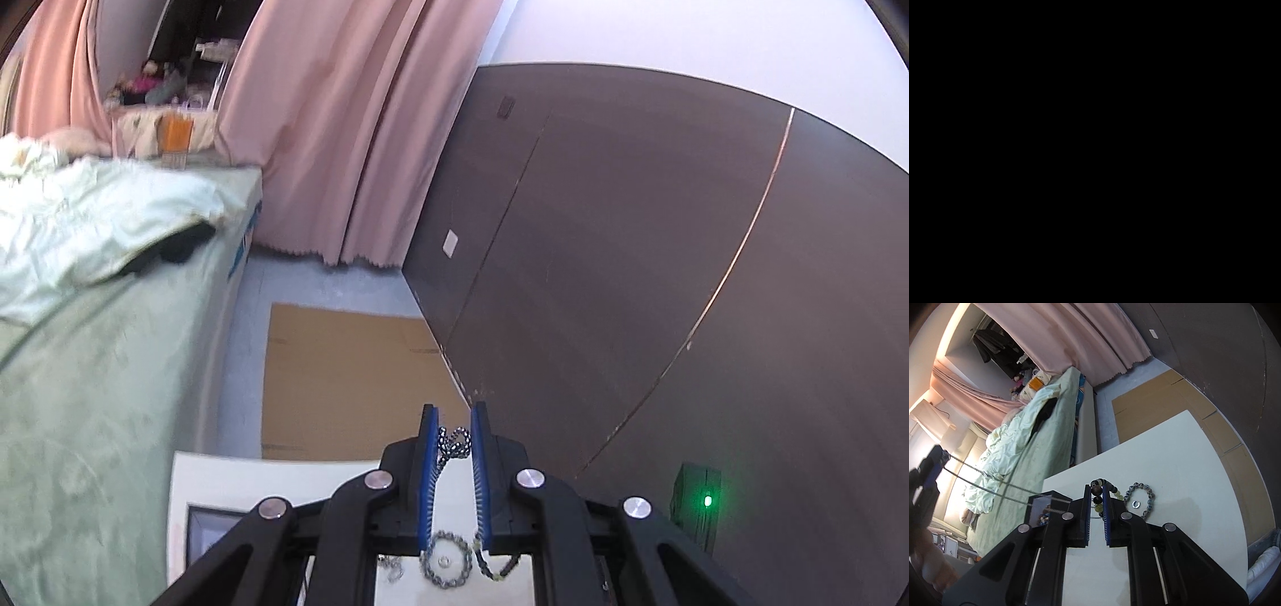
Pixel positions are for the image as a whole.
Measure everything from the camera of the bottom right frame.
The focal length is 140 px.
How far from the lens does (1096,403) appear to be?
5.000 ft

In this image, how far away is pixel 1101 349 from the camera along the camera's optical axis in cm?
120.3

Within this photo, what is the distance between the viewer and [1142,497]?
0.728 ft

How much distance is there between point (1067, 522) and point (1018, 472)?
69.7 centimetres

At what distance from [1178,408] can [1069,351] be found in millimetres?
1224

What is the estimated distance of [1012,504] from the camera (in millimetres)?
515

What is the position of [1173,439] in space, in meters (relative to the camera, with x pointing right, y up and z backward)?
(0.143, 0.024, -0.235)

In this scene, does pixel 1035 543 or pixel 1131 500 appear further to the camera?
pixel 1131 500

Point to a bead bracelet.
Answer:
(1097, 497)

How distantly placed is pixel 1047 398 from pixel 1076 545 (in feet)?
2.847

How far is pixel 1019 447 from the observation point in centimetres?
76.6

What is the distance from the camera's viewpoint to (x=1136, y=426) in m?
0.964

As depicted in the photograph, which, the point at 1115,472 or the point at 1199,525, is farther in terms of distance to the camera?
the point at 1115,472

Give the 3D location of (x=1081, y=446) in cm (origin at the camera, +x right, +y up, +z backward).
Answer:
(-7.8, 3.4, -76.0)

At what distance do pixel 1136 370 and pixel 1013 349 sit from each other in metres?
2.051

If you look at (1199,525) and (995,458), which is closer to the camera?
(1199,525)

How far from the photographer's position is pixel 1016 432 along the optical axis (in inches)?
39.28

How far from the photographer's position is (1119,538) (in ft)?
0.217
